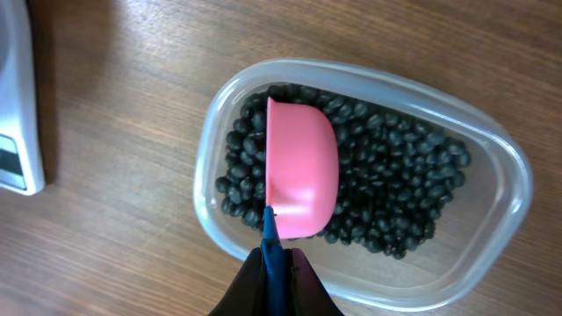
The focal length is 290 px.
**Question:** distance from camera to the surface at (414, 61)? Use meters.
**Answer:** 0.184 m, roughly.

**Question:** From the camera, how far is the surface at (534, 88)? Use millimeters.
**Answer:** About 177 mm.

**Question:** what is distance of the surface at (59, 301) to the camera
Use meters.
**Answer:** Close to 0.331 m.

